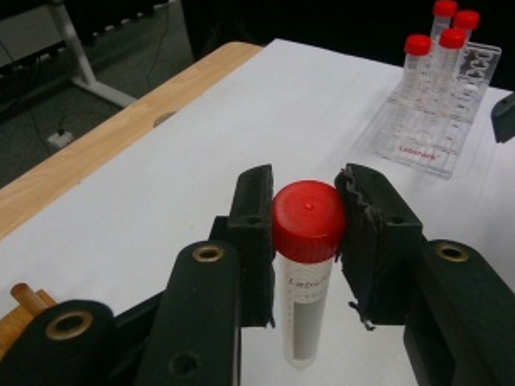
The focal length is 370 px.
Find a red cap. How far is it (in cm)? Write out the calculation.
Pixel: (309, 214)
Endpoints: (309, 181), (309, 263)
Size in the image = 263 - 181 = 82 px
Actual size ≈ 2.0 cm
Depth = focal length * actual size / size in the image = 370 * 2.0 / 82 = 9.0 cm
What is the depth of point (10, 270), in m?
0.316
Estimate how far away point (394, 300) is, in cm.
7.4
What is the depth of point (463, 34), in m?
0.319
